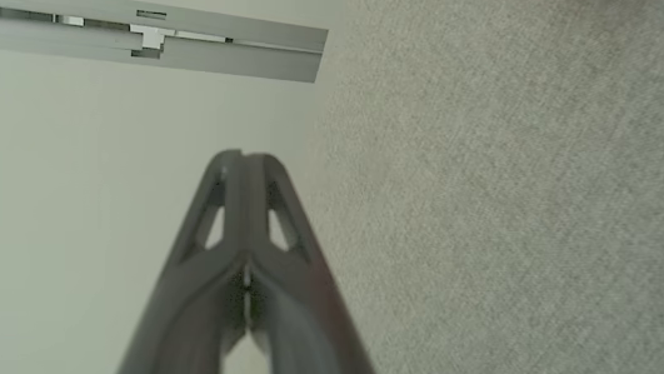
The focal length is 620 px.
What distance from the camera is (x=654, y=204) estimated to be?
16.8 centimetres

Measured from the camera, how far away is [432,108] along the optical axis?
27.0 centimetres

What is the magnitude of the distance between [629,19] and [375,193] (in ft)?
0.548

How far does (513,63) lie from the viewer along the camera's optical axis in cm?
21.9

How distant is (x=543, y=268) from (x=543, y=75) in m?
0.059

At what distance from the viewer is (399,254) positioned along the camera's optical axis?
0.295 metres

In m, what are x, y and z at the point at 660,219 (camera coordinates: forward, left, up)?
(0.167, -0.079, -0.007)

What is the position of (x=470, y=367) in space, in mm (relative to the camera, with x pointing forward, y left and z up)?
(239, -48, -63)

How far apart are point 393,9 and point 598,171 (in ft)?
0.514

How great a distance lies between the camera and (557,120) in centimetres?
20.0

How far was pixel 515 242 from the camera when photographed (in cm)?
21.7

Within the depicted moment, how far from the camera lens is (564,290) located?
19.6 cm

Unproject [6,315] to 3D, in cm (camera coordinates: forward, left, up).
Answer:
(80.0, 43.9, -17.8)

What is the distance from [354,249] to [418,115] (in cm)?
9.6

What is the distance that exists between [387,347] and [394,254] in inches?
1.70

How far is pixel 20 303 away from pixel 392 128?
68.8 cm

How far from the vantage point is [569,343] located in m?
0.195

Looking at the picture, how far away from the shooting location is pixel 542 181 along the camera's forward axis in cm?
20.6
